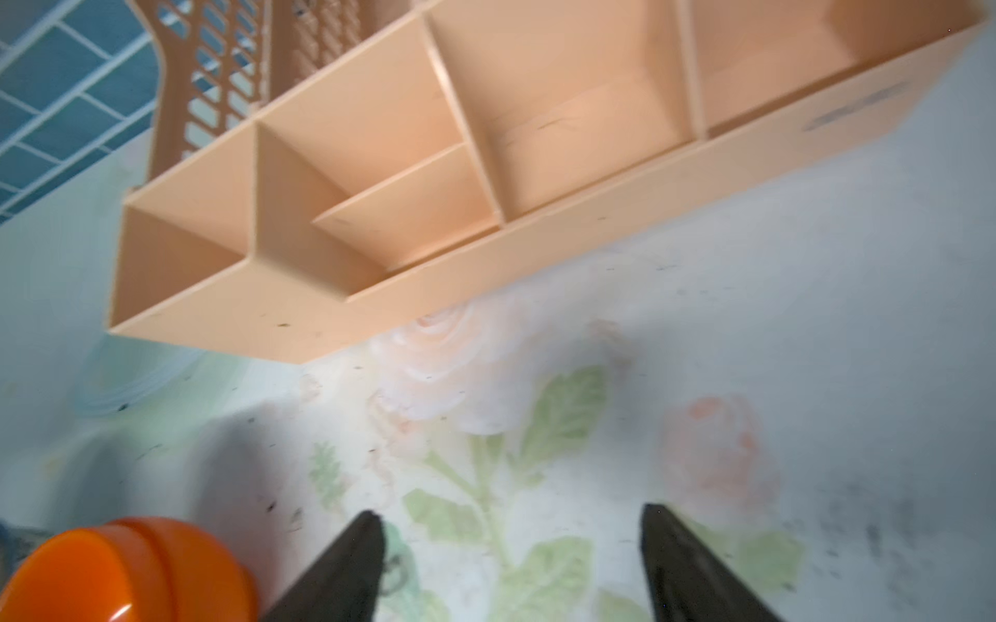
30 mm forward along the gripper axis — would that still leave it short of the orange bowl at pixel (91, 575)?
no
For the next grasp on the orange bowl at pixel (91, 575), shift left or shift right?
The side of the gripper that the orange bowl at pixel (91, 575) is on is the left.
From the gripper's perspective, how far above or below its aim is the orange bowl at pixel (91, 575)? No need to be exact.
Measured in the wrist cam image, the orange bowl at pixel (91, 575)'s vertical distance from the end effector's aim line is 58 mm down.
